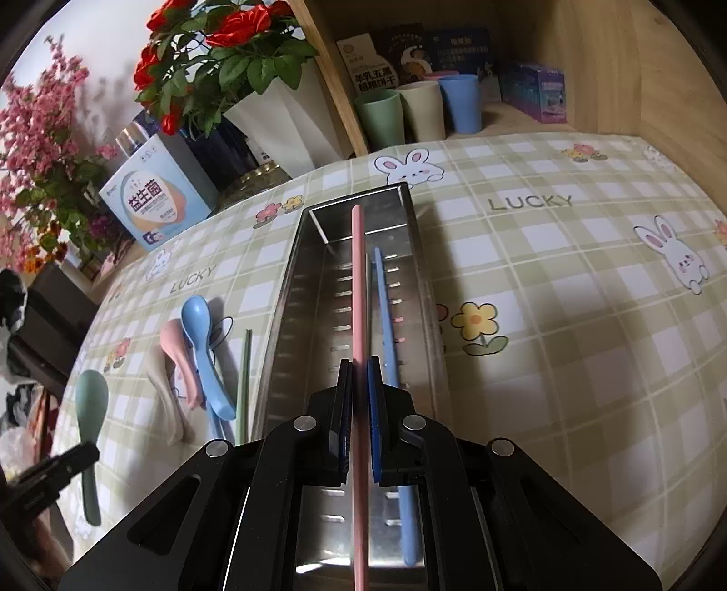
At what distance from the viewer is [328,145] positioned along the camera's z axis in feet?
1.265

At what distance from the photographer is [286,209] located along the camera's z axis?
0.352 metres

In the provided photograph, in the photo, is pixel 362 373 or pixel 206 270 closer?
pixel 362 373

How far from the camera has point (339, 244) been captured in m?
0.259

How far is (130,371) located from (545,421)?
1.374 feet

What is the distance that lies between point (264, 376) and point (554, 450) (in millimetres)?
161

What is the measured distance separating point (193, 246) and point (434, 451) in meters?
0.465

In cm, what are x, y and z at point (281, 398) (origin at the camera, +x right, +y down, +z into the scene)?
(-4.4, 5.4, 14.7)

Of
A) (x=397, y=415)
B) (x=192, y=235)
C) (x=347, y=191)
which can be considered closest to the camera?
(x=397, y=415)

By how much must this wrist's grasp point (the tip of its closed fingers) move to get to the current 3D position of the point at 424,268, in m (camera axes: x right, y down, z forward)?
(0.036, -0.055, 0.027)

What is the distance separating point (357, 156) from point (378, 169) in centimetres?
6.2

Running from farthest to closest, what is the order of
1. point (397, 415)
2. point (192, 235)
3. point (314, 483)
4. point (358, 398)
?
point (192, 235) > point (358, 398) > point (397, 415) > point (314, 483)

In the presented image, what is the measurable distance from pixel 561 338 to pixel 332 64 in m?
0.376

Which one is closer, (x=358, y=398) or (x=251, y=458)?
(x=251, y=458)

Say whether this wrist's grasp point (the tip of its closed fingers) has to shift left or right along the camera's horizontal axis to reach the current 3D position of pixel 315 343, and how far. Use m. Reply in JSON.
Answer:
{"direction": "left", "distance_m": 0.032}

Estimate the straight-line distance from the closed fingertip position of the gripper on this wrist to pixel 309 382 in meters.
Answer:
0.061

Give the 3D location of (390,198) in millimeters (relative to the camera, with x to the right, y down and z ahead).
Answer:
(27, -88, 229)

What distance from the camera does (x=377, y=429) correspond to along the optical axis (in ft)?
0.246

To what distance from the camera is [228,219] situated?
1.336 feet

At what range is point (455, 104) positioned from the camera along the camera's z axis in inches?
13.99

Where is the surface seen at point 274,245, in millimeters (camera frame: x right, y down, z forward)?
(-95, -64, 302)

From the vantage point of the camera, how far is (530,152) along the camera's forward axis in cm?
27.4

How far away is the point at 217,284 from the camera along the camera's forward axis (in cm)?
29.5

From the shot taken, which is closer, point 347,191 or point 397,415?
point 397,415

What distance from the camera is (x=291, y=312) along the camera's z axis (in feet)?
0.594

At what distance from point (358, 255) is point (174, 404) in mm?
212

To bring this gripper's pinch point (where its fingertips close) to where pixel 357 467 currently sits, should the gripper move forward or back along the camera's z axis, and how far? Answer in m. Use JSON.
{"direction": "back", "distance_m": 0.028}
